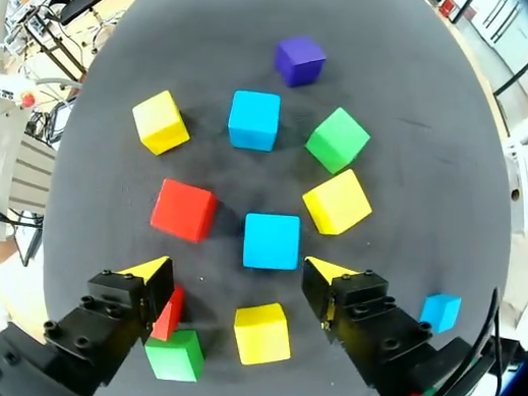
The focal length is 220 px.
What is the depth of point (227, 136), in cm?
15.8
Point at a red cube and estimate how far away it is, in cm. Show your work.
Location: (185, 210)
Endpoints: (176, 236), (193, 186)
Size in the image = √((193 − 176)² + (236 − 186)²) = 53 px
Real size ≈ 3.0 cm
Depth = focal length × real size ÷ size in the image = 220 × 3.0 ÷ 53 = 12.5 cm
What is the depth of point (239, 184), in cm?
14.9
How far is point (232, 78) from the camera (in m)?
0.170
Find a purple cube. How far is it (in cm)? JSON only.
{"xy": [299, 60], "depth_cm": 14.0}
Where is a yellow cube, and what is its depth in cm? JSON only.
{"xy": [338, 203], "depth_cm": 11.5}
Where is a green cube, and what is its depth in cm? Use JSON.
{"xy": [338, 139], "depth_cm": 12.5}
